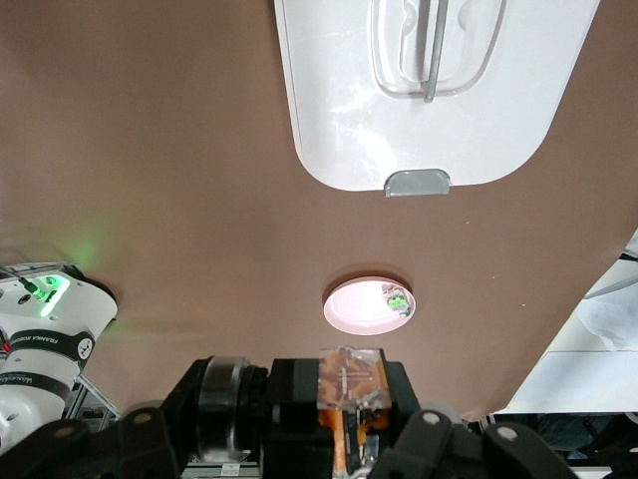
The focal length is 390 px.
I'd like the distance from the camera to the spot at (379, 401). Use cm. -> About 12.2 centimetres.
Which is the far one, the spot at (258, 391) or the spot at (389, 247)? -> The spot at (389, 247).
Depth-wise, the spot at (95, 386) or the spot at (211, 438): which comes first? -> The spot at (211, 438).
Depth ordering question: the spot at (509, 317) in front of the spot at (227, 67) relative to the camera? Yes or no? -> No.
